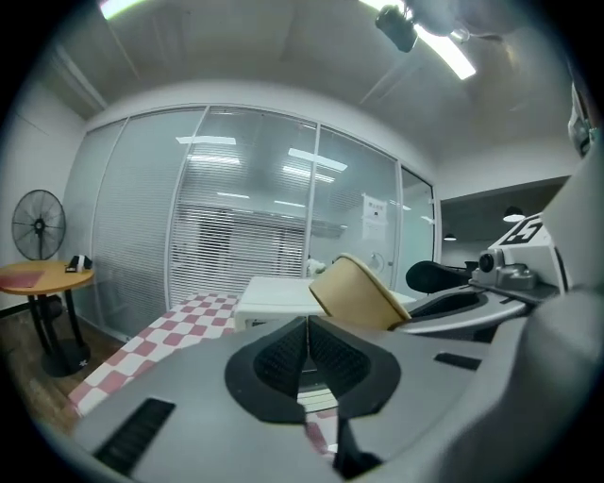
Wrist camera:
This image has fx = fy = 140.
Q: In this image, which is closer: the spot at pixel (349, 249) or the container at (359, 292)?
A: container at (359, 292)
Q: In this picture, how far from the camera is the spot at pixel (323, 167), in centimetres? Leave out the unit.
A: 114.3
Q: How much distance lies between the container at (359, 292) and the spot at pixel (370, 229), point to point, in centimetres? Leave out the unit.
A: 131.8
Q: Depth reading at the spot at pixel (318, 262), in centimetres? Leave out the unit.
A: 85.6
Q: Estimate depth: the spot at pixel (191, 259). I need it in centimetres. Leave out the unit.
A: 87.3
Q: Report the depth value at the spot at pixel (368, 249). I need it in centimetres. Leave out the unit.
A: 126.0
Q: Estimate how far from the lens the spot at pixel (370, 229) is. I need it in centimetres. Leave out the unit.
A: 126.7
